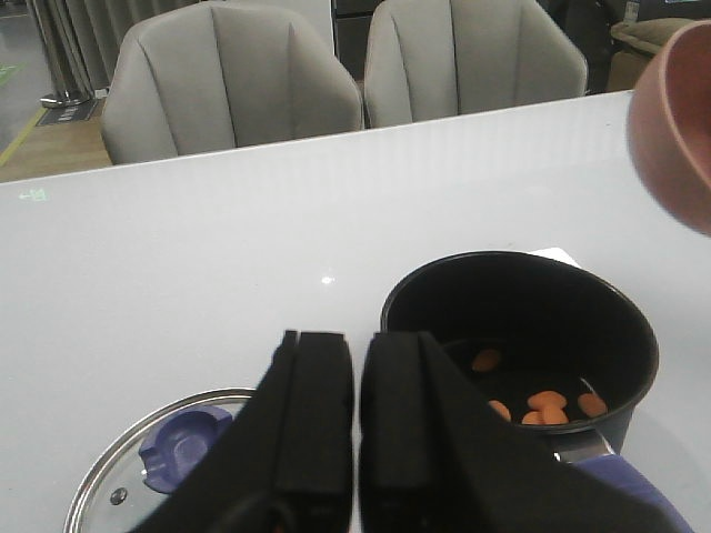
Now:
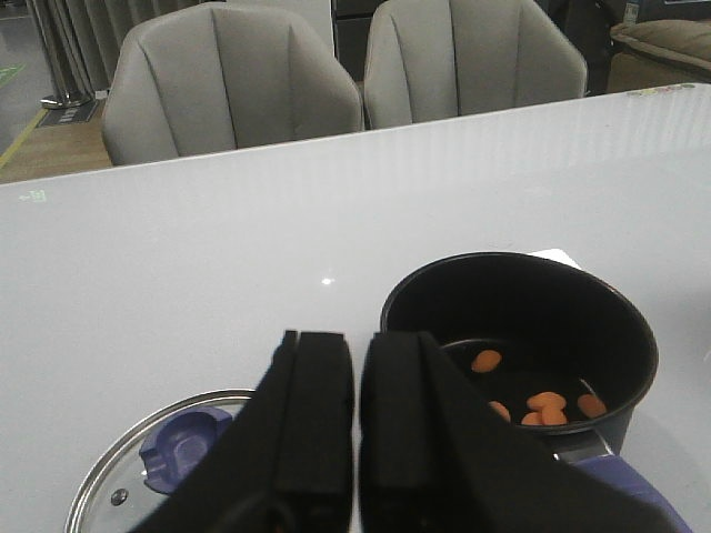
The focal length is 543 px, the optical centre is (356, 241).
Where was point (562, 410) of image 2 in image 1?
[563, 409]
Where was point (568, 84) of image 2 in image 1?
[568, 83]
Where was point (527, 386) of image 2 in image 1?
[527, 386]
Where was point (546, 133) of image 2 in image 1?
[546, 132]
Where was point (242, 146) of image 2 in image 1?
[242, 144]
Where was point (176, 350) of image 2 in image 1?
[175, 349]
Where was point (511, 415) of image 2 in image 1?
[511, 415]
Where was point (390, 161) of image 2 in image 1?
[390, 160]
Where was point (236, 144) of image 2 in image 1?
[235, 143]
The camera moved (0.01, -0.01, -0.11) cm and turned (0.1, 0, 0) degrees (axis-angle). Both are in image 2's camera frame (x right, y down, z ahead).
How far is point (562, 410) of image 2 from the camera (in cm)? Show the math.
Match in image 1: (563, 409)
Lens distortion: small
With the camera's turn undone = (563, 409) rotated by (-0.1, 0, 0) degrees = (563, 410)
Disparity in x = 563 - 562 = 1 px, too small to triangulate
Depth by eye ≈ 38.5 cm
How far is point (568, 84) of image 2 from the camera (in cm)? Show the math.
Match in image 1: (568, 83)
Lens distortion: small
With the camera's turn undone = (568, 83) rotated by (-0.1, 0, 0) degrees = (568, 84)
Disparity in x = 568 - 568 = 0 px, too small to triangulate
Depth by eye ≈ 115.0 cm
